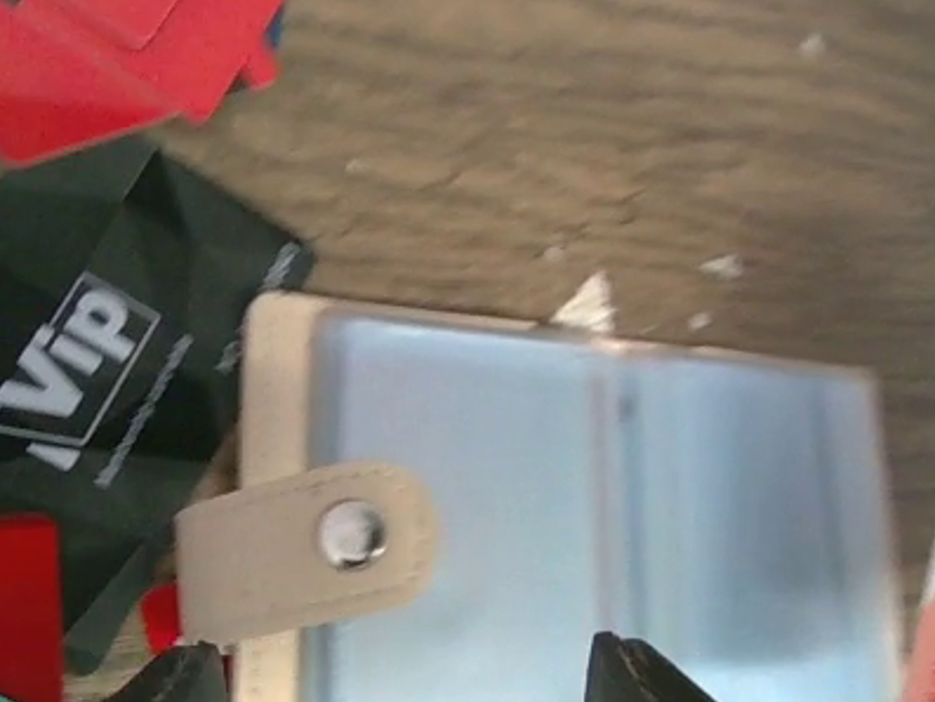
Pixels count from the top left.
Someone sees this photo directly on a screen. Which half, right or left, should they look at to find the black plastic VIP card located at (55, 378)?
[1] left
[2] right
[1]

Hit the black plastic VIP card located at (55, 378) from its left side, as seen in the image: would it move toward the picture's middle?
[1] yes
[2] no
[1]

